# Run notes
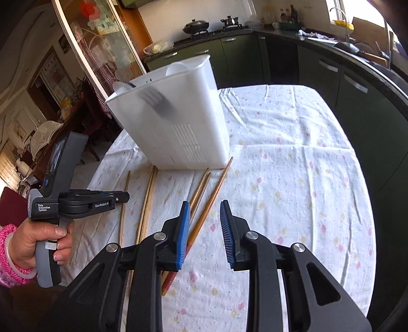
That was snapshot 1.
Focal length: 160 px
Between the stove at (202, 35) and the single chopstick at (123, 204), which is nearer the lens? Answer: The single chopstick.
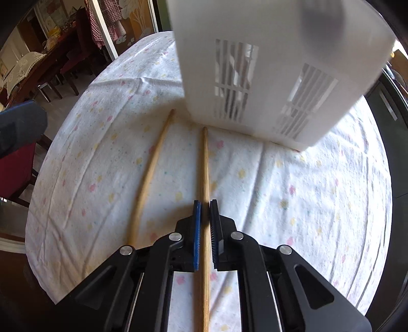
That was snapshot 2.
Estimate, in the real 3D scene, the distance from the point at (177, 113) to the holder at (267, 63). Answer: 11.7 cm.
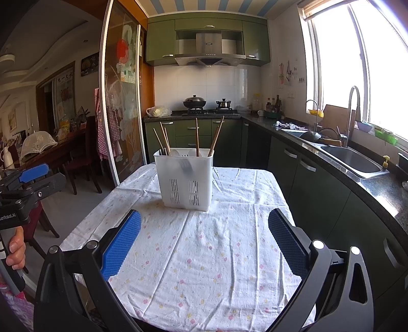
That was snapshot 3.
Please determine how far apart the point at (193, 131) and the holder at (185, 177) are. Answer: 169.0 cm.
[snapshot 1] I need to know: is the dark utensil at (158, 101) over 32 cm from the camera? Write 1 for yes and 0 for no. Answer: 0
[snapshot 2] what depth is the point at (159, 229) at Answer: 12.5 cm.
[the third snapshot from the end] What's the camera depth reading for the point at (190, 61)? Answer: 16.5 cm.
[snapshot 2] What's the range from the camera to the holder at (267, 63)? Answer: 7.3 cm.
